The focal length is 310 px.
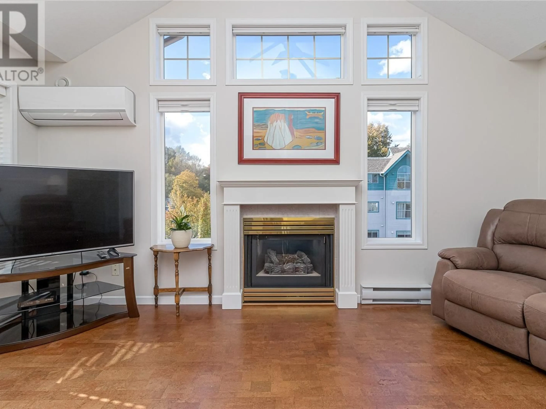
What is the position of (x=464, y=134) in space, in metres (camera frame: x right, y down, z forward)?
(1.97, -0.72, 3.12)

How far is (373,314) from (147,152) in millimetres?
2724

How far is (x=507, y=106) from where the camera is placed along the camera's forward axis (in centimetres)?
309

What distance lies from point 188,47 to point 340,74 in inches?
63.9

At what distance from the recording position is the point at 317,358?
2042 millimetres

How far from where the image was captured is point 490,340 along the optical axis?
6.88 feet

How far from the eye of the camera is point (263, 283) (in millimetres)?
3176

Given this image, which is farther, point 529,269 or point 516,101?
point 516,101

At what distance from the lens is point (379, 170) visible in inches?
129

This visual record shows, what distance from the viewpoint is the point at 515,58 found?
3014 mm

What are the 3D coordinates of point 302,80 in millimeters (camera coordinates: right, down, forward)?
(299, -1270, 3128)

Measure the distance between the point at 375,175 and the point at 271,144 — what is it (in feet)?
3.82

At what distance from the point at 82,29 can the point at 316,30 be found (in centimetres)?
223

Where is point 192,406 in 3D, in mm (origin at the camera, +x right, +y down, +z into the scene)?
(-414, 1046, 1603)

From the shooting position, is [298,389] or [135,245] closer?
[298,389]

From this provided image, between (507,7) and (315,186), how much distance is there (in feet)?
7.26

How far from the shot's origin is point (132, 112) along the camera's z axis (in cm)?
307

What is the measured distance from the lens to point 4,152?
111 inches

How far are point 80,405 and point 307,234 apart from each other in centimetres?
216

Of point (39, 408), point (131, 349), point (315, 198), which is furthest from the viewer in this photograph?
point (315, 198)

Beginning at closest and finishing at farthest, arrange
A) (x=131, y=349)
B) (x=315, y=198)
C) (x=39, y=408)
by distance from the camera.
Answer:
(x=39, y=408)
(x=131, y=349)
(x=315, y=198)

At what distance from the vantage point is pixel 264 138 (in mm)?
3136

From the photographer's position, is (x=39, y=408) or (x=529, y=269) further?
(x=529, y=269)
